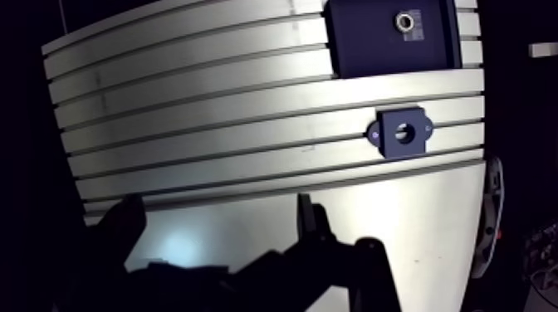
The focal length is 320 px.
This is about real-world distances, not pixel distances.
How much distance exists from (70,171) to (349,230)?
55.1 cm

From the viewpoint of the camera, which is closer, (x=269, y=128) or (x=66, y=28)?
(x=269, y=128)

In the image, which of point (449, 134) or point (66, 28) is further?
point (66, 28)

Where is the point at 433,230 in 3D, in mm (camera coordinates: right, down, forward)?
(306, 127, 553)

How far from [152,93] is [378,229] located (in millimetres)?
460

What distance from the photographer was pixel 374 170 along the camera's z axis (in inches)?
20.74

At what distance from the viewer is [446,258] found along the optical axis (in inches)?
22.61

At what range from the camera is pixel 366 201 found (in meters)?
0.535

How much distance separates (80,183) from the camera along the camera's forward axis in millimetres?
546

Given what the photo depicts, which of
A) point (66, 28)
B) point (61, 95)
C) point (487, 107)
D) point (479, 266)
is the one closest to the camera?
point (61, 95)

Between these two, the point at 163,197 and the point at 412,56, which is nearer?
the point at 412,56

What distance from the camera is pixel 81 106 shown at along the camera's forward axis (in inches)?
19.46

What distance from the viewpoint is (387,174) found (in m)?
0.528

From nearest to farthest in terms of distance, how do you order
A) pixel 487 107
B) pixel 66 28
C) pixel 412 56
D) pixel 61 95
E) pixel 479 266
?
pixel 412 56, pixel 61 95, pixel 479 266, pixel 66 28, pixel 487 107

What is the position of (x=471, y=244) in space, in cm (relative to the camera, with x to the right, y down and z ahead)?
(41.1, 16.8, 56.3)

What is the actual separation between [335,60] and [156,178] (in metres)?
0.363

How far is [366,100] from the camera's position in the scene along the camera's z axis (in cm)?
48.6

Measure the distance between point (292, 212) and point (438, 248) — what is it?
314mm

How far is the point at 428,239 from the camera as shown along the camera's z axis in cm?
55.9

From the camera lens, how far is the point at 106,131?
0.510 m

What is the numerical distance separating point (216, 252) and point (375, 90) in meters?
0.400

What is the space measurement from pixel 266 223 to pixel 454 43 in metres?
0.441

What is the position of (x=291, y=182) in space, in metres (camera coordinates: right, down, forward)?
(0.027, 0.029, 0.536)
